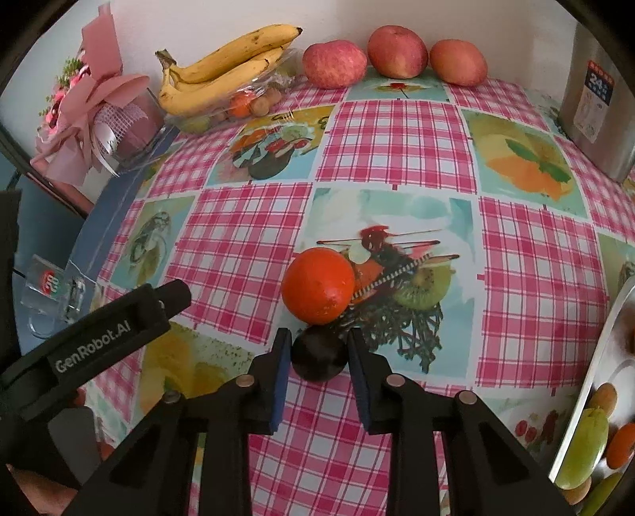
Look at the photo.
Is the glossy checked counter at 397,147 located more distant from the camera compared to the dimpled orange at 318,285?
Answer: yes
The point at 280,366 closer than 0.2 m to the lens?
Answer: yes
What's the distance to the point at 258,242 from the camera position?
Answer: approx. 0.172 m
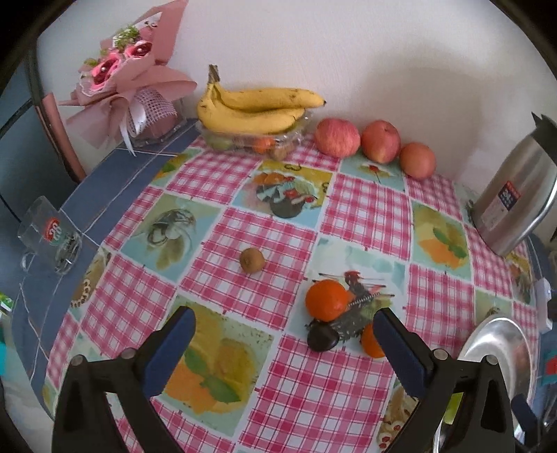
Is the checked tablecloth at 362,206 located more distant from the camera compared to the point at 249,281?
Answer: yes
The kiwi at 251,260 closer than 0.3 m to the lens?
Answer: yes
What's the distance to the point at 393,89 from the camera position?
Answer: approx. 0.263 m
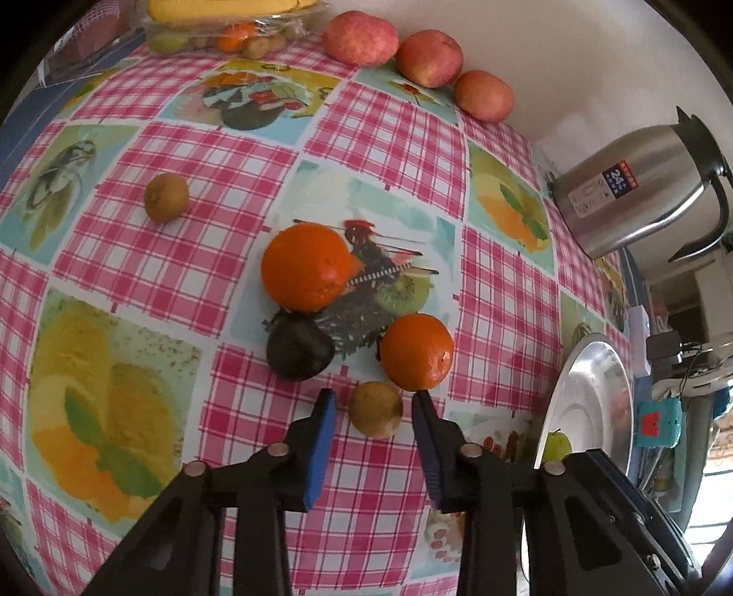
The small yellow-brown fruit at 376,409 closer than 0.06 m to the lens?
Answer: no
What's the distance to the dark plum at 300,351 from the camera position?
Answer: approx. 0.109 m
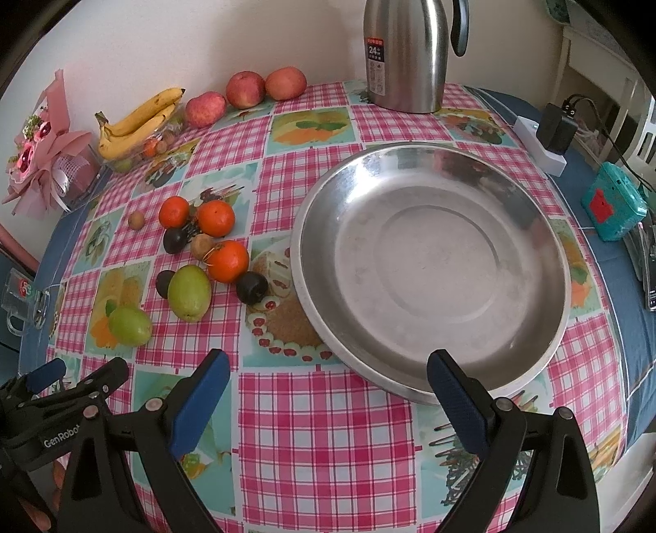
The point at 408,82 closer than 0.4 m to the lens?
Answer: yes
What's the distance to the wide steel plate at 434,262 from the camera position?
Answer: approx. 0.192 m
